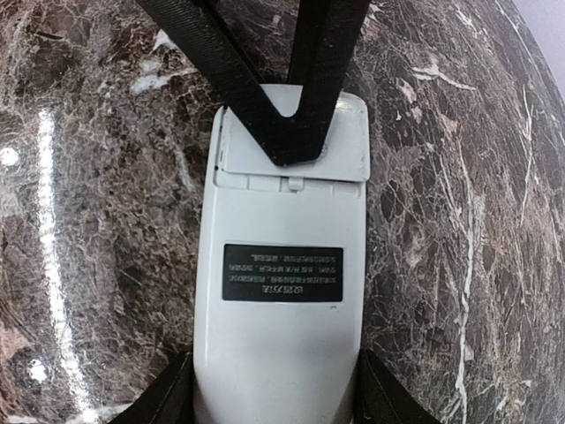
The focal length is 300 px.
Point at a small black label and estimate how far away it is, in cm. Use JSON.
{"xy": [259, 273], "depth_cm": 8.8}
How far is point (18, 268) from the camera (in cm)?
8.2
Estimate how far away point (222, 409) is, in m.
0.079
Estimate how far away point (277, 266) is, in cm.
8.9
